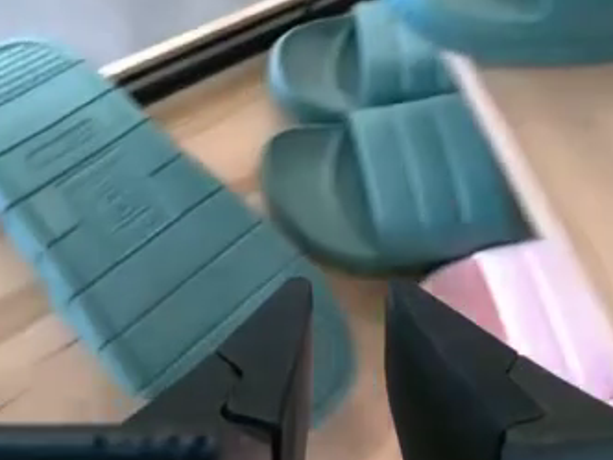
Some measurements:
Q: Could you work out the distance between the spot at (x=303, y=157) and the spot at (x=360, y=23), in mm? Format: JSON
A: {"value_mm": 106}
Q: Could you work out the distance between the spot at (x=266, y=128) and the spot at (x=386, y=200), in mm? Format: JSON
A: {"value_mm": 111}
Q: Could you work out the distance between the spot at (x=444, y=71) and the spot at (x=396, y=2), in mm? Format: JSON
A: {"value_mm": 154}
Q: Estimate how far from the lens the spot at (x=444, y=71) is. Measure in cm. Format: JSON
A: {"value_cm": 38.0}
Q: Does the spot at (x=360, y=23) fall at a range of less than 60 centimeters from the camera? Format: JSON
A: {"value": true}
